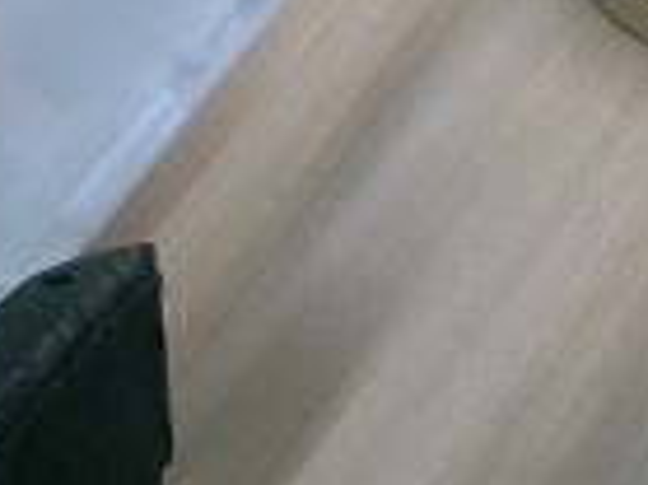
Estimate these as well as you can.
The point at (90, 95) closer than 7 centimeters to the lens? Answer: No.
The point at (198, 174) closer than 40 centimeters to the lens? Answer: Yes.
The point at (515, 468) closer than 8.6 centimeters to the lens? Answer: No.
The point at (473, 384) closer than 30 centimeters to the lens? Answer: Yes.
The point at (398, 310) closer than 36 centimeters to the lens? Answer: Yes.
